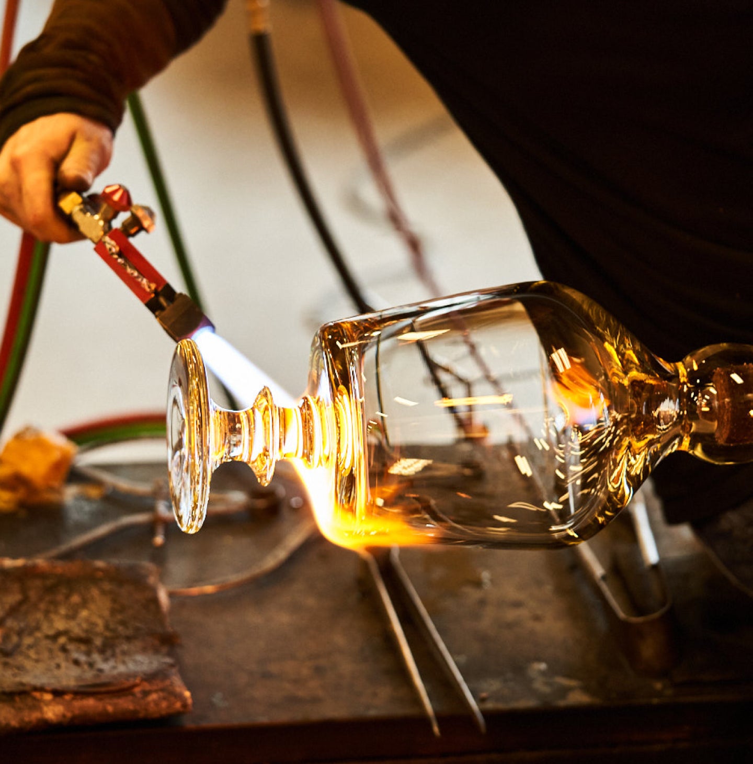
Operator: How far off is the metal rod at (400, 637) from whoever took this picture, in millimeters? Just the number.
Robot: 1153
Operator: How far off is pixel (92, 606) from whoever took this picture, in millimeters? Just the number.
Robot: 1132
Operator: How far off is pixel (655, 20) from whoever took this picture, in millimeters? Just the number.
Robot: 967
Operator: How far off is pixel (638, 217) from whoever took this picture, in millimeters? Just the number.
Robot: 1030
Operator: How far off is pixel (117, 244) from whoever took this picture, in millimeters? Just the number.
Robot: 976
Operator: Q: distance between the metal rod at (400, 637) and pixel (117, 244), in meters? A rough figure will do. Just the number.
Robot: 0.43
